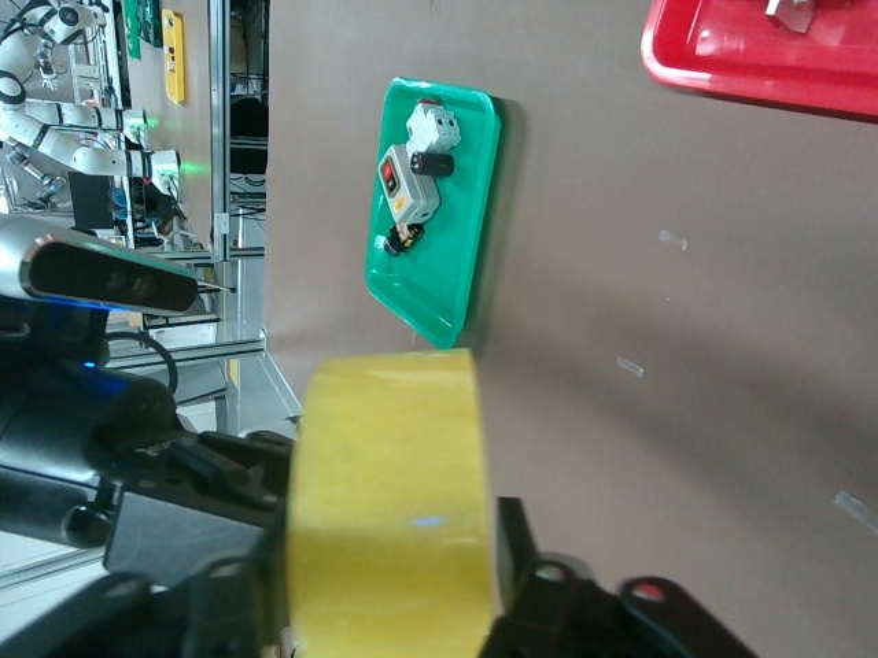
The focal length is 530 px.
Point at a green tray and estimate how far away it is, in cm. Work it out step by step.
Pixel: (425, 284)
Edges: (408, 323), (447, 85)
Apparent size = √((447 − 408)² + (323 − 85)²) = 241 px
Actual size ≈ 33.0 cm
Depth = focal length × actual size / apparent size = 530 × 33.0 / 241 = 72.6 cm
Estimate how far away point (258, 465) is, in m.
0.21
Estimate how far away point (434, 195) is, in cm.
72.2
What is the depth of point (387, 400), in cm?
14.2
